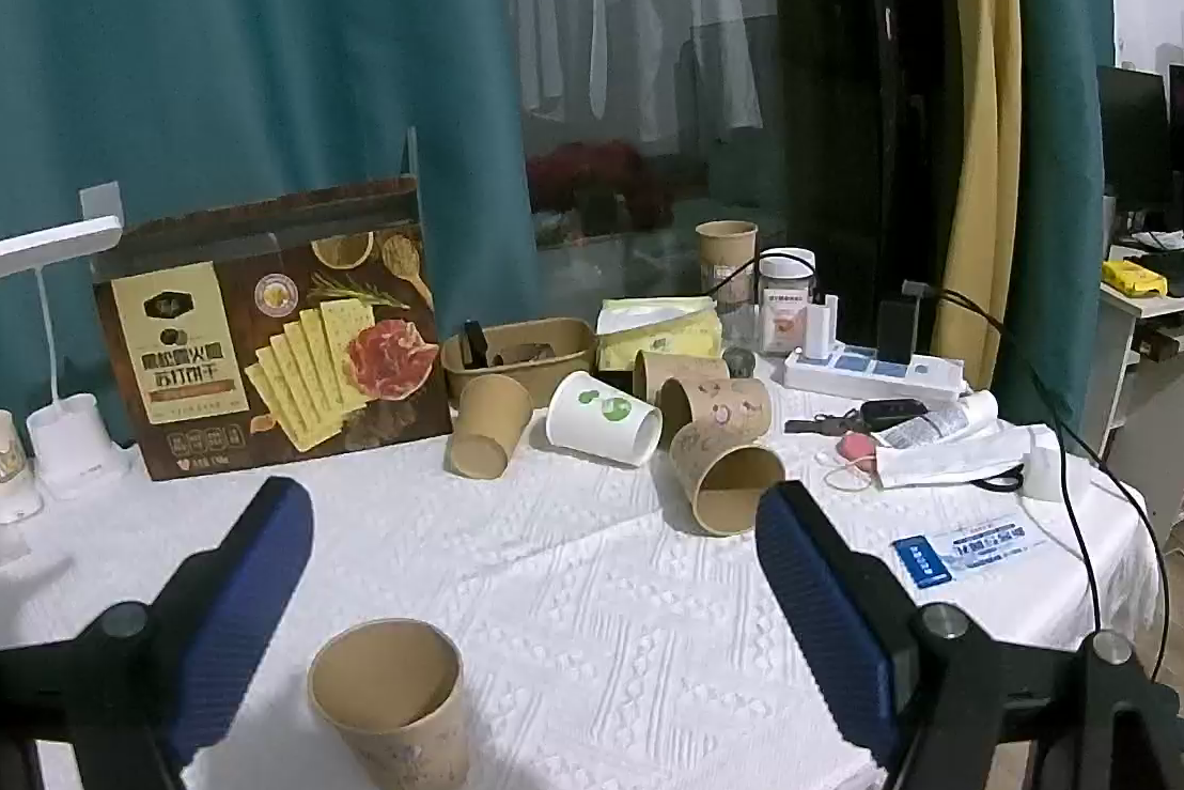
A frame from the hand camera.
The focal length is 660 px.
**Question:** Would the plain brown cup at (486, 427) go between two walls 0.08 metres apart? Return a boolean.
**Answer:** true

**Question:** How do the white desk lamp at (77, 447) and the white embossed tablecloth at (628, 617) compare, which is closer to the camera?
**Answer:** the white embossed tablecloth

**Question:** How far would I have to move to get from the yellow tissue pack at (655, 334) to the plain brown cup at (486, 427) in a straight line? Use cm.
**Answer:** 19.8 centimetres

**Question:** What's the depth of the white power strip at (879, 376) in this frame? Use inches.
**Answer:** 23.2 inches

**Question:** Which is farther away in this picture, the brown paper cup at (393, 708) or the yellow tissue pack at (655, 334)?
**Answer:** the yellow tissue pack

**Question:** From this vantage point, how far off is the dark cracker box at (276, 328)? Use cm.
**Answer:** 58.5 centimetres

